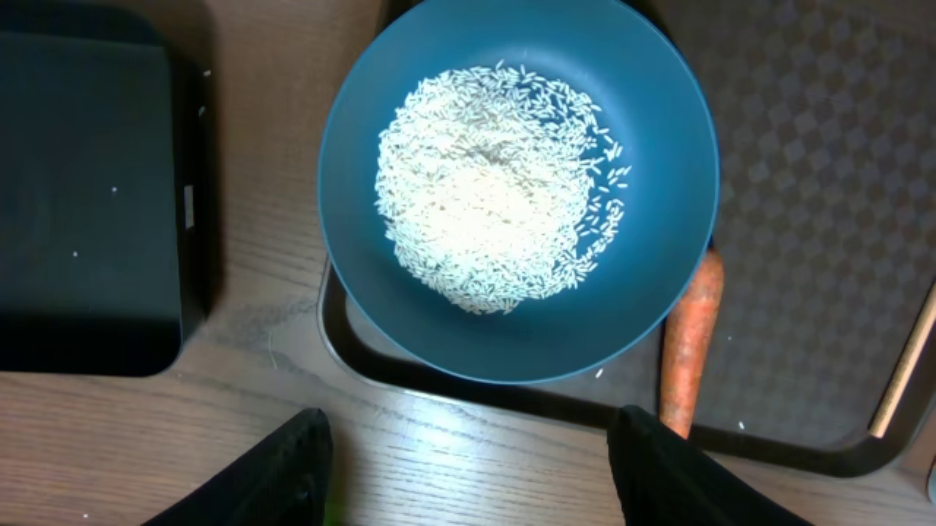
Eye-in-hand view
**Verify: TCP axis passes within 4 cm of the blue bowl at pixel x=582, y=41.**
no

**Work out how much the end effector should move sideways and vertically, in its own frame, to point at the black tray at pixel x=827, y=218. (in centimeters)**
right 22.8 cm, down 3.4 cm

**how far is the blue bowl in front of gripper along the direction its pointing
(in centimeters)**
20.8 cm

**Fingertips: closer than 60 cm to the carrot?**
yes

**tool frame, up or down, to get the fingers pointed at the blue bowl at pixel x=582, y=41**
up

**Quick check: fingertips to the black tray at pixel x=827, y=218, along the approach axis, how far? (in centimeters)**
21.3 cm

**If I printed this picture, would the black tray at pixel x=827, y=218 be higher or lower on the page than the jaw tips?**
higher

